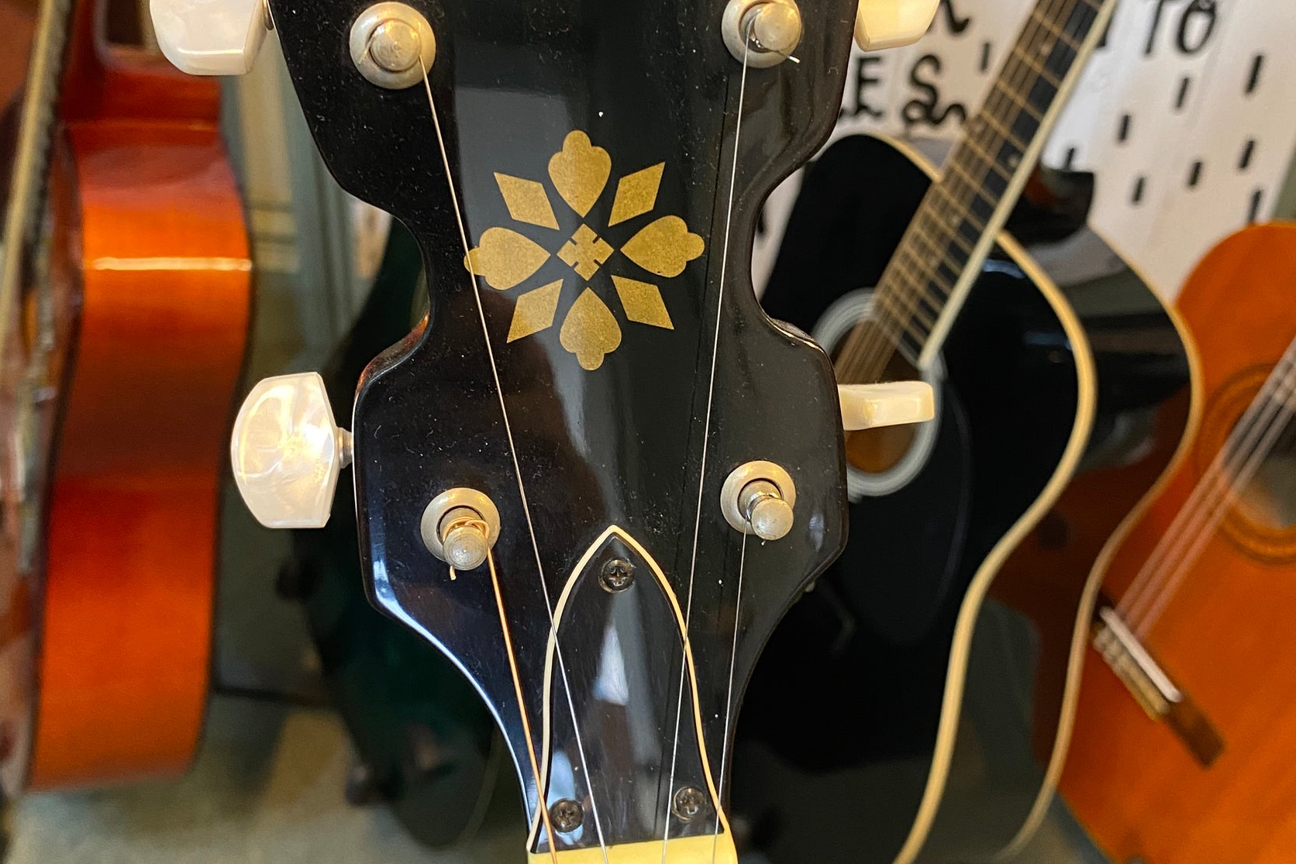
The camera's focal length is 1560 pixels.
camera to the guitar bridge seen at (1155,687) distance pls
In millimeters, please. Roughly is fine. Format: JSON
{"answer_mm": 903}
